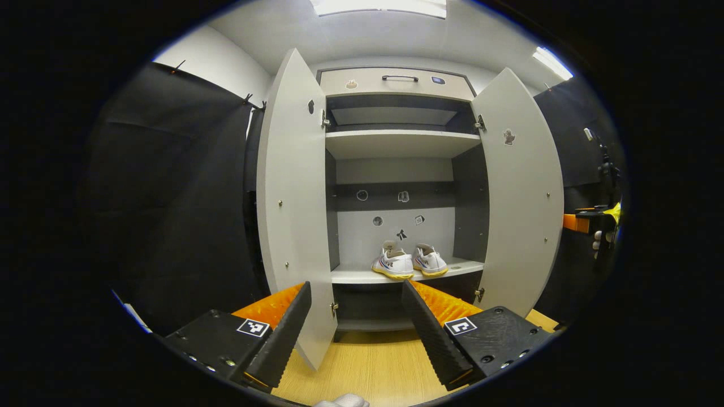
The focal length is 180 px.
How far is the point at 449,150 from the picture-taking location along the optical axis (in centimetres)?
54.2

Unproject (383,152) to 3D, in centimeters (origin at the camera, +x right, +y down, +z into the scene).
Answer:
(7.7, -21.4, 61.0)

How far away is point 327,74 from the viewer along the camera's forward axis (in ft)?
1.396

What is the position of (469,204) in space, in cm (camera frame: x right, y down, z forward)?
(37.3, -0.3, 54.5)

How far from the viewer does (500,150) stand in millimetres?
329

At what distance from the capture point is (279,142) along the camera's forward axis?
0.701 feet

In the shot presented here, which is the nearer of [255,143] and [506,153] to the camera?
[506,153]

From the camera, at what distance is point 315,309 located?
312 millimetres

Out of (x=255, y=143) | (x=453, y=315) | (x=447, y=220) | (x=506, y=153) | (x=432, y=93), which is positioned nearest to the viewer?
(x=453, y=315)

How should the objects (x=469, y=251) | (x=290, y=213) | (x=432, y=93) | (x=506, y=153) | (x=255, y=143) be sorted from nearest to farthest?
(x=290, y=213)
(x=506, y=153)
(x=432, y=93)
(x=469, y=251)
(x=255, y=143)

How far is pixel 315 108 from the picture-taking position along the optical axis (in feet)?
1.141

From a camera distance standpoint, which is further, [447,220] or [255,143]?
[255,143]

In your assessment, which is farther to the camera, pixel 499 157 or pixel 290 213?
pixel 499 157

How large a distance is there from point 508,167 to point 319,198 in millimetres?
455

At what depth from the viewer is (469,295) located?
1.530 ft

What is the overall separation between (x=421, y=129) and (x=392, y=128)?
118 mm

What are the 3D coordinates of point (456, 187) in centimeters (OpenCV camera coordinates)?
(37.7, -8.0, 64.3)

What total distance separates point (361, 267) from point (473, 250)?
0.402m

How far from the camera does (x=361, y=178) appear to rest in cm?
70.1

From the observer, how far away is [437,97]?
1.347 feet

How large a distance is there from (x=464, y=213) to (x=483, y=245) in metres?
0.172

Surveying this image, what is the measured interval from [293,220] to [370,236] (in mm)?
470

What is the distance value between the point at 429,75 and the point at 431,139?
263mm
